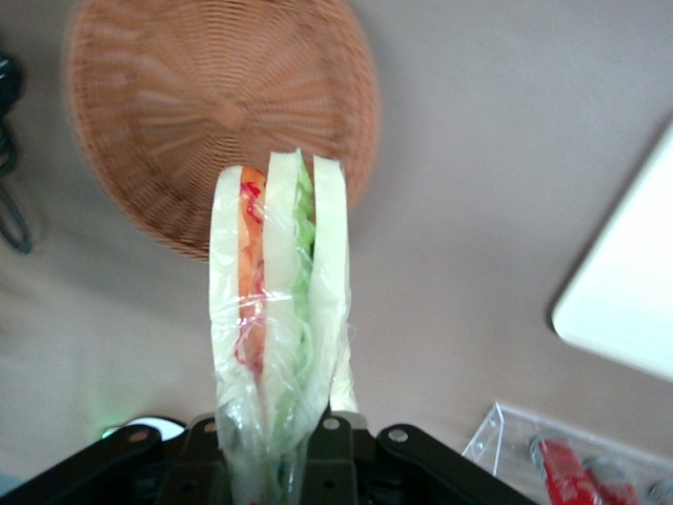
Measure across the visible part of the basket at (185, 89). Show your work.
True size ≈ 29.3 cm
Edge pixels: (76, 129), (379, 129)
Apparent size = 379 − 76 = 303 px
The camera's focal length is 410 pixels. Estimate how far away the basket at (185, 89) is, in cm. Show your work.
Distance = focal length × true size ÷ apparent size = 410 × 29.3 ÷ 303 = 39.6 cm
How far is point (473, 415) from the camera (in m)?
0.527
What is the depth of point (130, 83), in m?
0.410
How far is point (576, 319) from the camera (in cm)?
45.8
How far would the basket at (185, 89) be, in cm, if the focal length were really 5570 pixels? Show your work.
Distance = focal length × true size ÷ apparent size = 5570 × 29.3 ÷ 303 = 538.6 cm
